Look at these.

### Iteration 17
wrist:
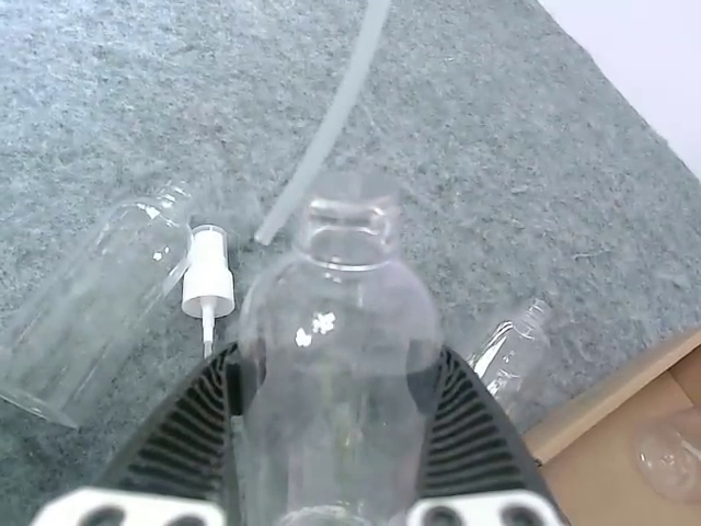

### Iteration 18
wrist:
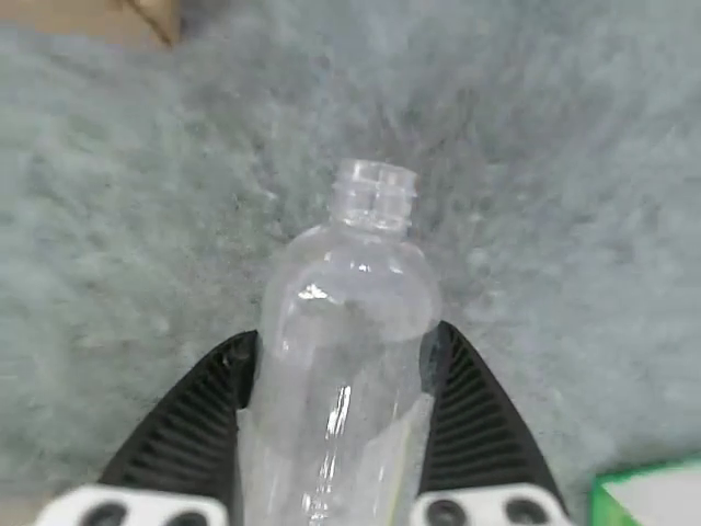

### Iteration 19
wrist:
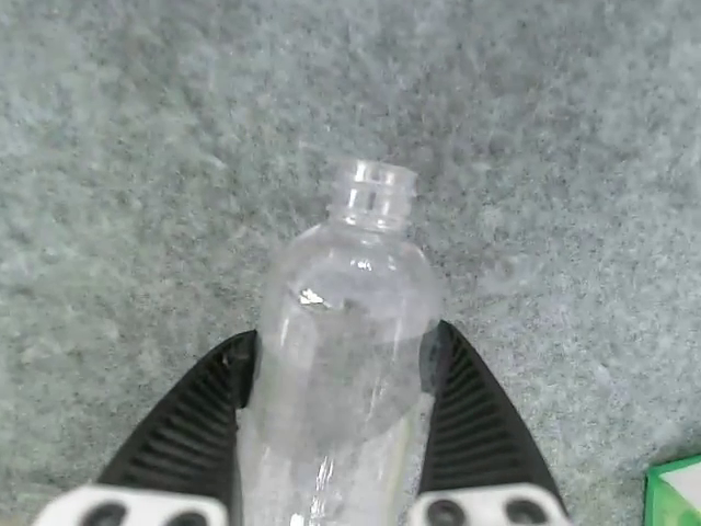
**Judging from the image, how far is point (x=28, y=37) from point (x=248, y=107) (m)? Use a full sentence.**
distance from point (x=28, y=37) to point (x=248, y=107) is roughly 0.066 m

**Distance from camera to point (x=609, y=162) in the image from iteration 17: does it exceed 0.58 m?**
No

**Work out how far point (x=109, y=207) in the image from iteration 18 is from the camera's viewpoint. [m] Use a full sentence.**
The picture puts point (x=109, y=207) in the image from iteration 18 at a depth of 0.188 m.

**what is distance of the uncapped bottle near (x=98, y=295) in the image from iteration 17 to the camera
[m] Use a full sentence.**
Along the camera's viewing axis, the uncapped bottle near (x=98, y=295) in the image from iteration 17 is 0.221 m out.

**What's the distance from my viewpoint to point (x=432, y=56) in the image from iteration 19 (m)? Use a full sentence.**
From where the picture was taken, point (x=432, y=56) in the image from iteration 19 is about 0.159 m away.

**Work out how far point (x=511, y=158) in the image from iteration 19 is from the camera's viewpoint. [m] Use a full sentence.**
From where the picture was taken, point (x=511, y=158) in the image from iteration 19 is about 0.171 m away.

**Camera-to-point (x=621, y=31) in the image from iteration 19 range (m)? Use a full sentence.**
Along the camera's viewing axis, point (x=621, y=31) in the image from iteration 19 is 0.164 m out.

